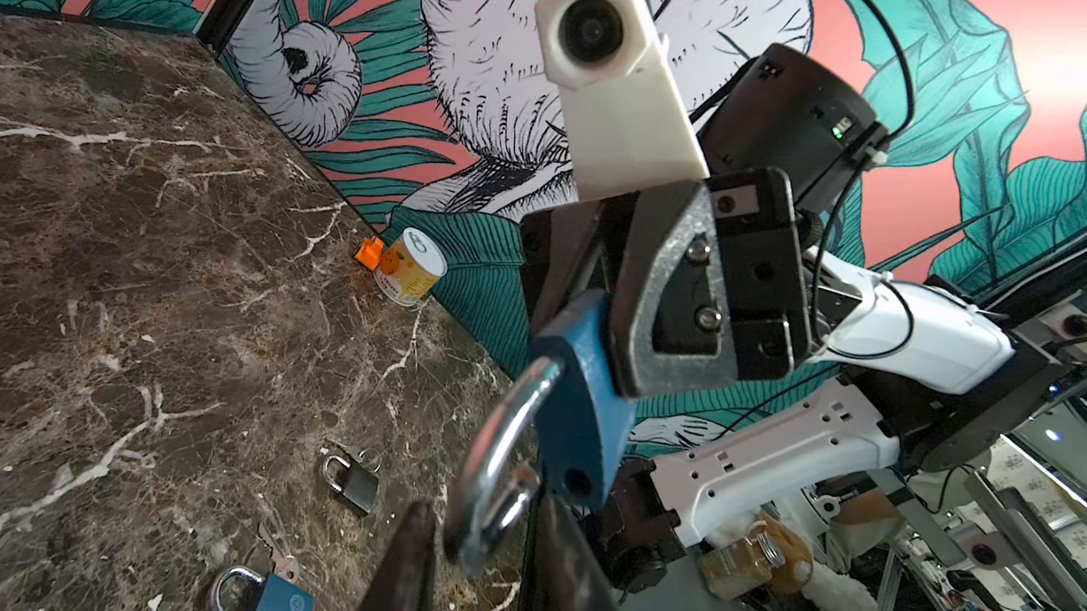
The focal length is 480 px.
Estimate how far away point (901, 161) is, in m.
0.612
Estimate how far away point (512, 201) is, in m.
0.728
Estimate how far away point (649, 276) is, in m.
0.129
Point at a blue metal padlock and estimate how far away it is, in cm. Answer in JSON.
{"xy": [578, 406], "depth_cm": 10.3}
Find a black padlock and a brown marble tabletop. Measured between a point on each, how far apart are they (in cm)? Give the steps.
Black padlock: at (351, 482), depth ≈ 39.2 cm
Brown marble tabletop: at (31, 206), depth ≈ 35.3 cm
Gap in the image plane ≈ 30.5 cm
Depth gap = 39.2 − 35.3 = 3.9 cm
Straight-line distance = √(gap in the image plane² + depth gap²) = √(30.5² + 3.9²) = 30.7 cm
